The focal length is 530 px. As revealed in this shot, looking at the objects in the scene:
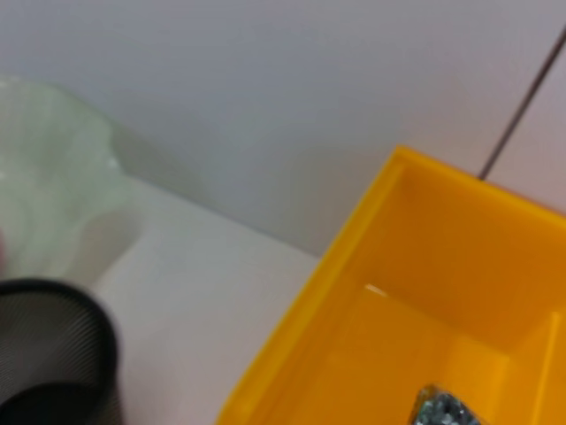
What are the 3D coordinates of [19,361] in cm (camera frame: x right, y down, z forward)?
(-13.5, 7.4, 27.0)

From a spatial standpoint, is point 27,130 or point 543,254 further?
point 27,130

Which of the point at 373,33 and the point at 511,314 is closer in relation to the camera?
the point at 373,33

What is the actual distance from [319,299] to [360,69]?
0.421 ft

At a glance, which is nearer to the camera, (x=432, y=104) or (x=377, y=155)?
(x=432, y=104)

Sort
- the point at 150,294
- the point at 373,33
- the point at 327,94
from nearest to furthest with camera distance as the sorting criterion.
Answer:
the point at 373,33 → the point at 327,94 → the point at 150,294

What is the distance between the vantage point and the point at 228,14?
30.0 centimetres

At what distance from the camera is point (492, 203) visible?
0.297 meters

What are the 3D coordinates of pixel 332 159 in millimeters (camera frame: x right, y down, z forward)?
(27, -34, 334)

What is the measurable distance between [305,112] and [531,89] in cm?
12.2

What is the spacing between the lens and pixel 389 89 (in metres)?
0.288

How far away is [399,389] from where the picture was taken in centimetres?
33.4

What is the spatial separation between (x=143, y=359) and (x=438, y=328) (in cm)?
19.4

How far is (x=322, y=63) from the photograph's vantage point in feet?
0.967

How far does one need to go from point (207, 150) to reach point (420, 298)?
0.180 metres

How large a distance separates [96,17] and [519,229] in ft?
0.939

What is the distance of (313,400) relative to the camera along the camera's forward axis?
320 millimetres

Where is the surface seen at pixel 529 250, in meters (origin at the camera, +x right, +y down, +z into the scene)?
(0.135, 0.020, 0.304)

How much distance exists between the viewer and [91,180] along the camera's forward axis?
0.375 metres

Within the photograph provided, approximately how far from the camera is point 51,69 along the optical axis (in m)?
0.393

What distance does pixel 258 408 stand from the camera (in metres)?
0.207

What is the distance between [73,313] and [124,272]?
122 millimetres

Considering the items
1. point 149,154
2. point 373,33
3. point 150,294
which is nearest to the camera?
point 373,33
